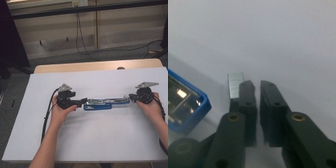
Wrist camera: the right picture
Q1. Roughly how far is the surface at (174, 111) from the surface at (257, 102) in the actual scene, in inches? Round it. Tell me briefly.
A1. Taking depth into account, the surface at (174, 111) and the surface at (257, 102) are 2 inches apart.

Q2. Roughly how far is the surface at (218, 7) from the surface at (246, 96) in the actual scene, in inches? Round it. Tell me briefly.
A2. Taking depth into account, the surface at (218, 7) and the surface at (246, 96) are 6 inches apart.

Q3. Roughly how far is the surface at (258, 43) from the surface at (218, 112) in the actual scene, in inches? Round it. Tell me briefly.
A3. Taking depth into account, the surface at (258, 43) and the surface at (218, 112) are 3 inches apart.

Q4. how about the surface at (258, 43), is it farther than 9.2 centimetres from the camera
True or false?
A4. True.

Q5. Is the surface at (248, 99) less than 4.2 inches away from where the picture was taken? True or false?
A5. True.

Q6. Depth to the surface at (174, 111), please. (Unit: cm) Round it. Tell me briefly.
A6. Looking through the camera, the surface at (174, 111) is about 8 centimetres away.

